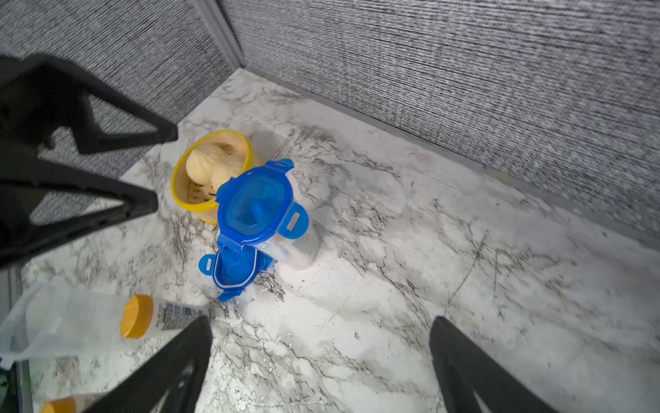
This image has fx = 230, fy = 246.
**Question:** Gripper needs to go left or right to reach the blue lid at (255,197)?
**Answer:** left

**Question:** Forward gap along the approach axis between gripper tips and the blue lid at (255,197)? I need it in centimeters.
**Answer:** 15.4 centimeters

